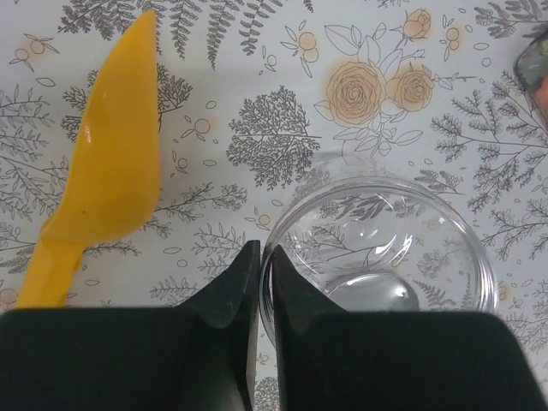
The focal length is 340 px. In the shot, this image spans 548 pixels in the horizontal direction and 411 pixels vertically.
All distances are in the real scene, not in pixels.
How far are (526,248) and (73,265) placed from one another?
1.083ft

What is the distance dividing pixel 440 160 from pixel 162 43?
0.650 ft

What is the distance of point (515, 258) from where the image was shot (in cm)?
27.2

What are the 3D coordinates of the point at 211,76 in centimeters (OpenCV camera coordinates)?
(-3.3, -7.8, 19.8)

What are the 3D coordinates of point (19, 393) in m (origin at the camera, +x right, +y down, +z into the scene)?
(-0.022, 0.016, 0.029)

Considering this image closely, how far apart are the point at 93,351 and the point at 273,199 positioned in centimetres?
19.5

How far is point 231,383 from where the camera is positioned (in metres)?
0.068

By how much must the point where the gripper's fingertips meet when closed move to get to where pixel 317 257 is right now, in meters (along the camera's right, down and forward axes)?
(0.036, 0.015, 0.081)

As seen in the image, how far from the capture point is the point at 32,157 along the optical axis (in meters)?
0.193

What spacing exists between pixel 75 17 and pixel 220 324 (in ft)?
0.639

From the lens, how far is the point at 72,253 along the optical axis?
175 millimetres

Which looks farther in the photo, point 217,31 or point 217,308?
point 217,31

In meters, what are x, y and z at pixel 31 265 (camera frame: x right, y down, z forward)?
(-0.126, 0.031, 0.178)

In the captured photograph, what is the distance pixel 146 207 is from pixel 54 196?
0.237ft

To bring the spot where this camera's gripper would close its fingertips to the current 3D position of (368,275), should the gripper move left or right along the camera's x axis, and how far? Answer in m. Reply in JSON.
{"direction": "right", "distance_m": 0.073}

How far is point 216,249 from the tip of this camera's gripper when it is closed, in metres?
0.085

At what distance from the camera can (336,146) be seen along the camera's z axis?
22.2 centimetres

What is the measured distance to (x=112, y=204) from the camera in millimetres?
155

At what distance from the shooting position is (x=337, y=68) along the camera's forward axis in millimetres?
208

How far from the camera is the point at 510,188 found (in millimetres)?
254

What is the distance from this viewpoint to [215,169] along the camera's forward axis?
212mm

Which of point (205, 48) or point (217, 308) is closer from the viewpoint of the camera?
point (217, 308)

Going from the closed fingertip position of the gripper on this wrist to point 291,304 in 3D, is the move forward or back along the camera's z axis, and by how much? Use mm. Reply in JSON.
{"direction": "back", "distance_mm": 69}

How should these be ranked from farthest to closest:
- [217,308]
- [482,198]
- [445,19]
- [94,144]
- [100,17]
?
[482,198]
[445,19]
[100,17]
[94,144]
[217,308]

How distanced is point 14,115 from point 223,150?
11.7cm

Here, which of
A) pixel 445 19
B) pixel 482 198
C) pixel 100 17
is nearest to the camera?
pixel 100 17

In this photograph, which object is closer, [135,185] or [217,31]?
[135,185]
